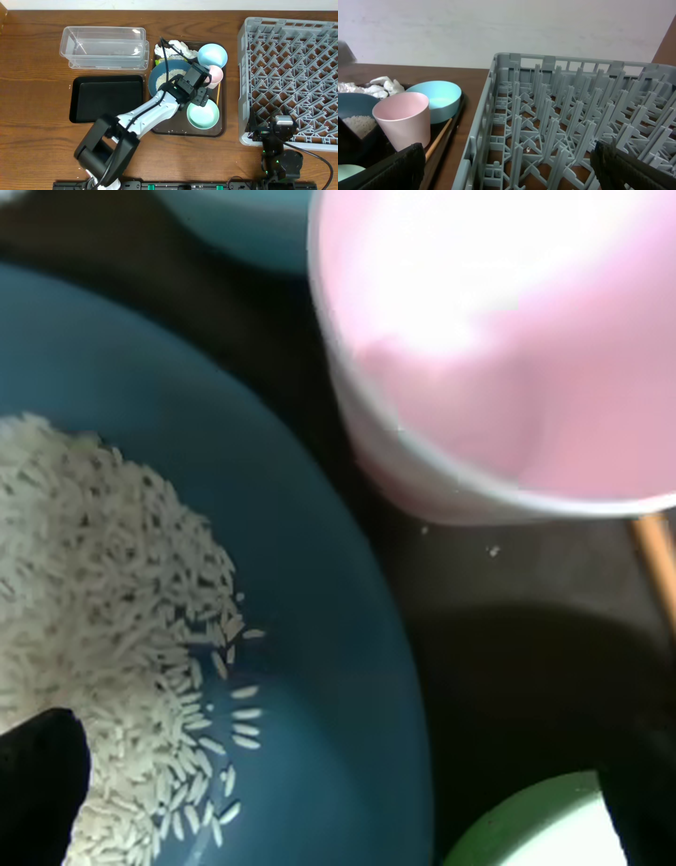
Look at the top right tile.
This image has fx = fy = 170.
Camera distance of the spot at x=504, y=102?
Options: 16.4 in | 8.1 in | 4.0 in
16.4 in
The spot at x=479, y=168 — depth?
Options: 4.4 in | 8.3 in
8.3 in
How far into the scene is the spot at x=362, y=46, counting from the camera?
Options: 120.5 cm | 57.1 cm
57.1 cm
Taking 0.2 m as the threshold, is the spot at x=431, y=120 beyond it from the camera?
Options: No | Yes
Yes
